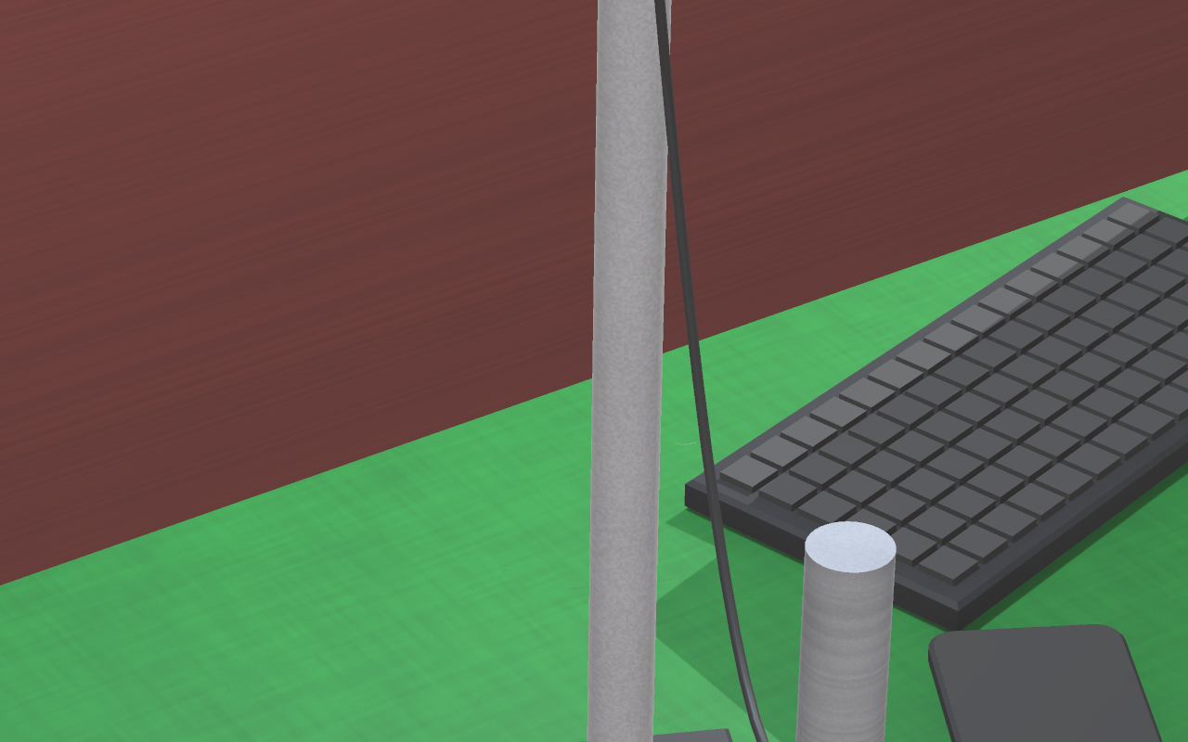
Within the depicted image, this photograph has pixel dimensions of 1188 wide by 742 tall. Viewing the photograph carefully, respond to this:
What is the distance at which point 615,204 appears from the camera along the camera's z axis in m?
1.270

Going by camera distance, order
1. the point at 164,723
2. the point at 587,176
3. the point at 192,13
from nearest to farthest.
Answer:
the point at 164,723
the point at 192,13
the point at 587,176

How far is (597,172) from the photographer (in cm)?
127.2

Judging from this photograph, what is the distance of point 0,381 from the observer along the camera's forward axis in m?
1.626

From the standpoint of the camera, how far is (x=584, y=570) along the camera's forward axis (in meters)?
1.575

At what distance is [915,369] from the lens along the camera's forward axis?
1670 millimetres

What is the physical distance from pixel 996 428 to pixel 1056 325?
8.5 centimetres

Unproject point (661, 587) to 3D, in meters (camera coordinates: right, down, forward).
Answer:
(0.025, 0.082, 1.567)

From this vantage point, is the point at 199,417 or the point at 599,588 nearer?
the point at 599,588

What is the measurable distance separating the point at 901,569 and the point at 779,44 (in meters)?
0.319

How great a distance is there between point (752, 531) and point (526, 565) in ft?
0.289

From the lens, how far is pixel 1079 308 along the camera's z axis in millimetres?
1712

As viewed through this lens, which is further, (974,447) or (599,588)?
(974,447)

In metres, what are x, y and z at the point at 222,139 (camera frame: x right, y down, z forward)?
(-0.146, -0.091, 1.635)

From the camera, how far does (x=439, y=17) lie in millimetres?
1671

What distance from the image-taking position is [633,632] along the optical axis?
135.4 cm

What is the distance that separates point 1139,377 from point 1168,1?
1.012 ft

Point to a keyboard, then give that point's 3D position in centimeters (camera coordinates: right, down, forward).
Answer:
(992, 422), at (15.7, 2.0, 163.7)
